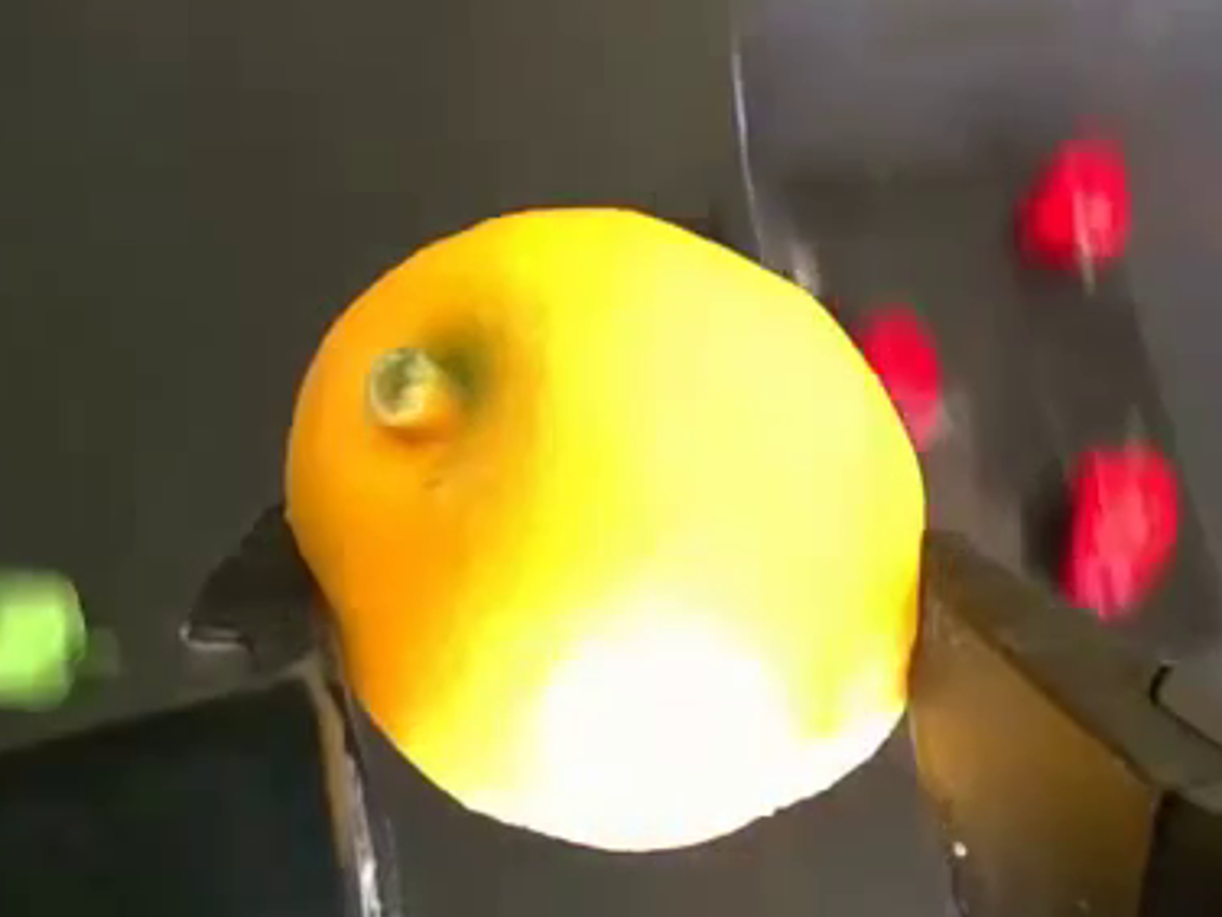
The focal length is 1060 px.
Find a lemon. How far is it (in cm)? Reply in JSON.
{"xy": [609, 476], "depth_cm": 8.0}
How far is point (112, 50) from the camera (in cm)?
34.9
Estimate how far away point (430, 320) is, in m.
0.09
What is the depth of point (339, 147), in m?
0.34
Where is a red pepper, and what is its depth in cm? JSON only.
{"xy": [1129, 492], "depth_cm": 28.6}
